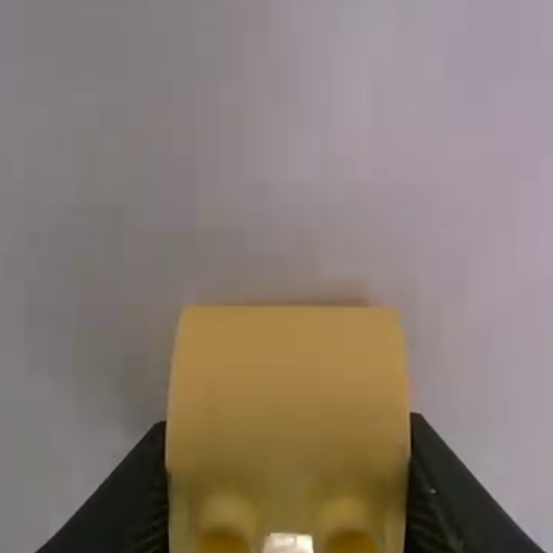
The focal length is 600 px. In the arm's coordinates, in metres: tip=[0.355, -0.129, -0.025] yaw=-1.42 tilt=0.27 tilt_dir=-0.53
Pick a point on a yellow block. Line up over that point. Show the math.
Yellow block: pixel (286, 384)
Where the gripper would land: (286, 452)
Error right in the image ~ -0.002 m
Error up in the image ~ 0.019 m
Image right, in the arm's axes = (cos(yaw), sin(yaw)) = (cos(-1.42), sin(-1.42)) = (0.150, -0.989)
Image up, in the arm's axes = (-sin(yaw), cos(yaw)) = (0.989, 0.150)
Move = error right * image right + error up * image up = -0.002 * (0.150, -0.989) + 0.019 * (0.989, 0.150) = (0.018, 0.005) m
New position = tip + move = (0.355, -0.129) + (0.018, 0.005) = (0.373, -0.124) m
Length of the move = sqrt(0.018**2 + 0.005**2) = 0.019 m
Already lined up (within 0.02 m)? 0.019 < 0.02, so yes
